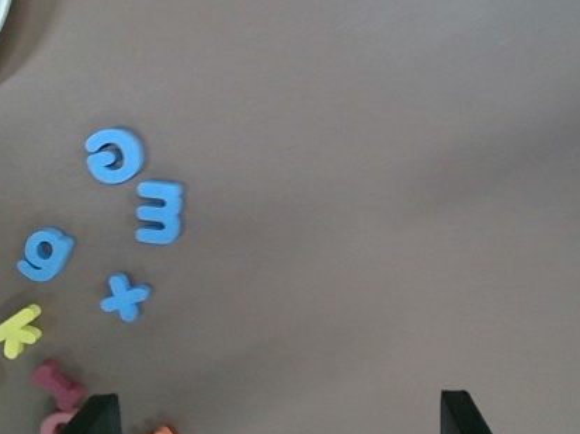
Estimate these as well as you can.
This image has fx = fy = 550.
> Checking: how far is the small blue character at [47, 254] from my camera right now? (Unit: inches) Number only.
12.9
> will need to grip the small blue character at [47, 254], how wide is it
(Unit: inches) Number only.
1.0
